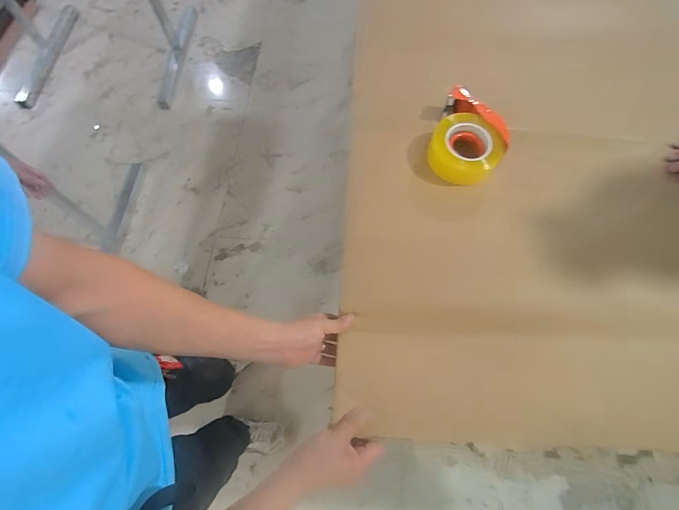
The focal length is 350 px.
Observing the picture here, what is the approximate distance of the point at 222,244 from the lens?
1.546 meters

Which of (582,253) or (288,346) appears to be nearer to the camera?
(288,346)

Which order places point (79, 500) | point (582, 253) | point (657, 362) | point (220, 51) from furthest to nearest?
point (220, 51)
point (582, 253)
point (657, 362)
point (79, 500)

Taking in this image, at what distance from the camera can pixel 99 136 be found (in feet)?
5.822

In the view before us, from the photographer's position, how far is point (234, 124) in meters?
1.811

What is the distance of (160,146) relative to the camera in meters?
1.744

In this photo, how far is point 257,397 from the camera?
1281 mm

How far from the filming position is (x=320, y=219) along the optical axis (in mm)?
1600

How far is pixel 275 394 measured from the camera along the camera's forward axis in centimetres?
129.0

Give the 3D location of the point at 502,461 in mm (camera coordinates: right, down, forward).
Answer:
(214, 270, 465)

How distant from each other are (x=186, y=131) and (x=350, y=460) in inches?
69.80

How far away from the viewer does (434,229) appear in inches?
26.72

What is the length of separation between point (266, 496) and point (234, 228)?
4.253 feet

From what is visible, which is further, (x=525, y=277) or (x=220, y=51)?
(x=220, y=51)

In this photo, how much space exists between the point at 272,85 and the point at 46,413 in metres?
1.885

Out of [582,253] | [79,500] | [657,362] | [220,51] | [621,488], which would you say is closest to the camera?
[79,500]

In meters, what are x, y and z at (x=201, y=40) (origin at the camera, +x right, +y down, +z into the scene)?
(-0.750, -1.169, 1.933)

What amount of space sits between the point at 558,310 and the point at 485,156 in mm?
287

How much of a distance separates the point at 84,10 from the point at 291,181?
1.745 metres

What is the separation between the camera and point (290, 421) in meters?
1.240

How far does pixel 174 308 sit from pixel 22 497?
0.620ft

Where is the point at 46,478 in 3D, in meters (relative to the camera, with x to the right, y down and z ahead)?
(-0.208, 0.158, 0.251)

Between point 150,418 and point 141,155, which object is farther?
point 141,155
